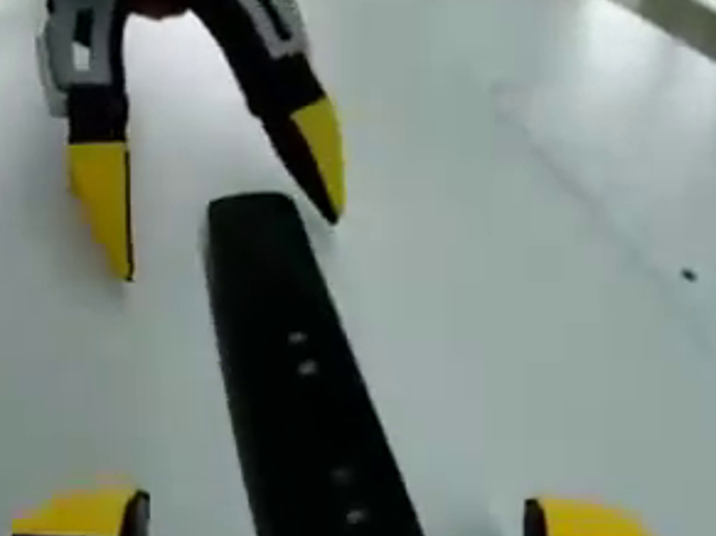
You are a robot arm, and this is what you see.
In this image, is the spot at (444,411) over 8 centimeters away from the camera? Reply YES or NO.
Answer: YES
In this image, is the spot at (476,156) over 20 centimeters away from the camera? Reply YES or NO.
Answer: YES
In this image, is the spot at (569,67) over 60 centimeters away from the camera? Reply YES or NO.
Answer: NO
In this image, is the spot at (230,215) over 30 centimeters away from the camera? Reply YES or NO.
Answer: NO
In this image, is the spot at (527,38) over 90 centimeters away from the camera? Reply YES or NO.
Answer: NO
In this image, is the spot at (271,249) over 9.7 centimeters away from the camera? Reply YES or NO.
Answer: YES
